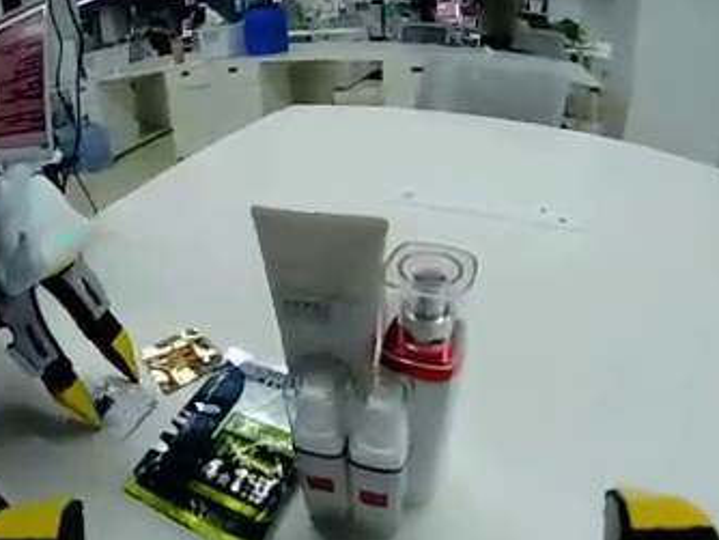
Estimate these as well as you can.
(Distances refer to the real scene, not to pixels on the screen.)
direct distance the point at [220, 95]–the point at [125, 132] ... 1276 millimetres
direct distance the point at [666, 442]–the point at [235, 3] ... 6159 millimetres
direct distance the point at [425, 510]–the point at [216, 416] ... 168 millimetres
